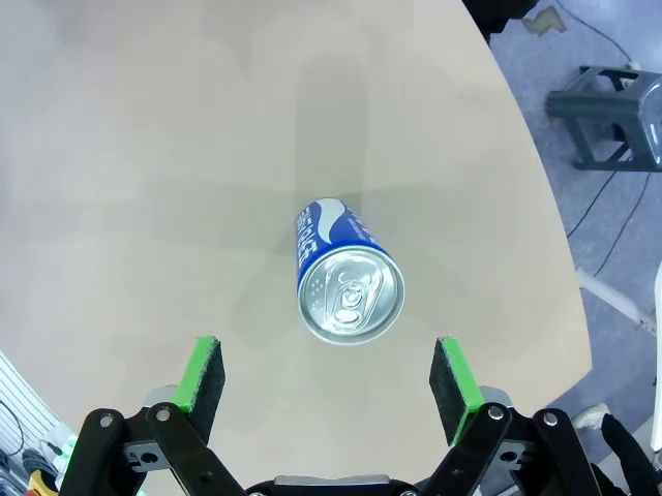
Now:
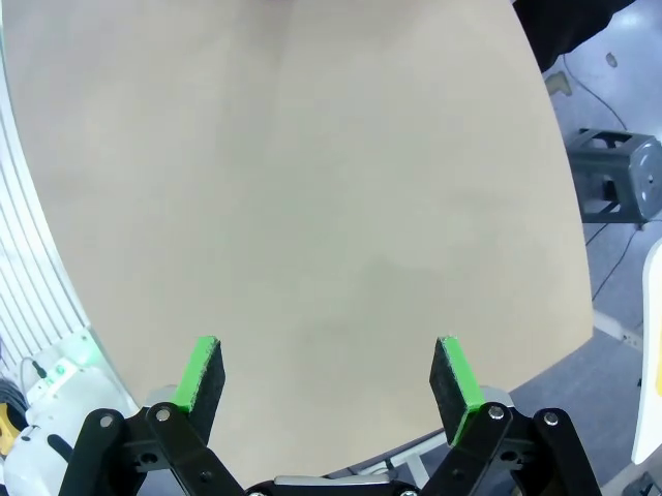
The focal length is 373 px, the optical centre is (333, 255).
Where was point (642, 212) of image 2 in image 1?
[657, 160]
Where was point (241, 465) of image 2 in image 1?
out of view
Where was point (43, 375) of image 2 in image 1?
[59, 452]
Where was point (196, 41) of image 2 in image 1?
[56, 164]
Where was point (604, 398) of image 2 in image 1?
[634, 342]
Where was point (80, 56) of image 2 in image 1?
out of view
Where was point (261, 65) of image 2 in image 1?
[126, 177]
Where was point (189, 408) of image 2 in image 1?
on the gripper
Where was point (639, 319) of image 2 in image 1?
out of view
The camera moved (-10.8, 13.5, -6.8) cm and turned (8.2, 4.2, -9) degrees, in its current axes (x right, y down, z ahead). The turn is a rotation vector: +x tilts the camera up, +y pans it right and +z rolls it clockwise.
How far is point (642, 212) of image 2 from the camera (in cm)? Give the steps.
Same point in image 1: (657, 160)
Lens distortion: too large to triangulate
Depth by eye ≈ 94.5 cm
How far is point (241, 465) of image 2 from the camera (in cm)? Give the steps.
Same point in image 1: out of view, so can't triangulate
Depth by eye ≈ 41.7 cm
